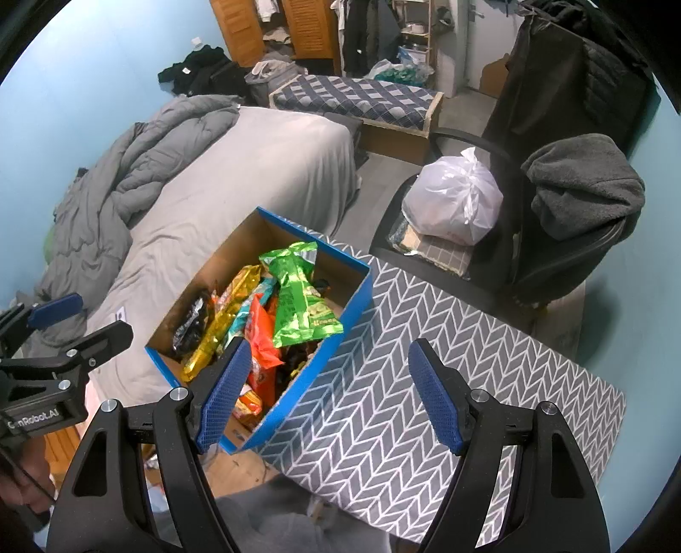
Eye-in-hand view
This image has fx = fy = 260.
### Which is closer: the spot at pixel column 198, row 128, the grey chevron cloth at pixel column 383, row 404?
The grey chevron cloth at pixel column 383, row 404 is closer.

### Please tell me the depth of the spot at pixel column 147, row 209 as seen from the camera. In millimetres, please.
Close to 1041 millimetres.

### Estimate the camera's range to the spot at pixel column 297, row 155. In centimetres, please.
Estimated at 100.8 centimetres.

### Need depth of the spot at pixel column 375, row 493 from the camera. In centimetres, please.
28.7 centimetres from the camera.

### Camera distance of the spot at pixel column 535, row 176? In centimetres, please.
I'd estimate 39.4 centimetres.

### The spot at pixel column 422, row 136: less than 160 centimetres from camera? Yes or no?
yes

